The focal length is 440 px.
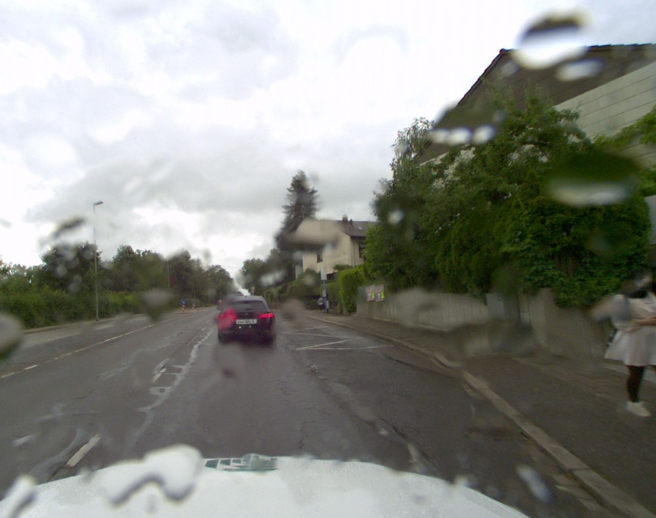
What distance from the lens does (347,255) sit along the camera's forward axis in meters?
46.1

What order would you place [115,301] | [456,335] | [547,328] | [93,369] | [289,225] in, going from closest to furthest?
[93,369] → [547,328] → [456,335] → [115,301] → [289,225]

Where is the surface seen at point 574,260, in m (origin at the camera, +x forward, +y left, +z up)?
(10.12, -4.76, -0.08)

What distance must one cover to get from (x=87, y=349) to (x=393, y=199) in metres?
11.1

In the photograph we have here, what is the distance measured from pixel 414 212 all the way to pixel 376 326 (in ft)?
18.6

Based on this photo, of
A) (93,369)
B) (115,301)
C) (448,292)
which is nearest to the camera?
(93,369)

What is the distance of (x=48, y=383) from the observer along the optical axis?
698cm

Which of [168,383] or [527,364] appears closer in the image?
[168,383]

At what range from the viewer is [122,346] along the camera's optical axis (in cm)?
1271

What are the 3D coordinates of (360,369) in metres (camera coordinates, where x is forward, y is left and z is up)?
(8.48, -0.54, -2.06)

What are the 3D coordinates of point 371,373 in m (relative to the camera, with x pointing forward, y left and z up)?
(8.16, -0.72, -2.03)

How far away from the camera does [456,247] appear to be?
12.6m

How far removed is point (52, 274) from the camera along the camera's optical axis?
32.6 metres

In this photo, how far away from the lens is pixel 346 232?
46624mm

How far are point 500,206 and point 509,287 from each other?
74.3 inches

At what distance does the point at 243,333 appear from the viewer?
12.9 metres

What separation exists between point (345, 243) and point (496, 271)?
3464 cm

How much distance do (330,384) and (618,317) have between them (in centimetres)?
371

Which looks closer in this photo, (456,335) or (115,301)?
(456,335)

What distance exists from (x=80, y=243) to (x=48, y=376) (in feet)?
105

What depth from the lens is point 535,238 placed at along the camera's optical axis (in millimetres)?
10066

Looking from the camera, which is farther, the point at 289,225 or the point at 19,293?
the point at 289,225

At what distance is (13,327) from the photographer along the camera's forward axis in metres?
24.9
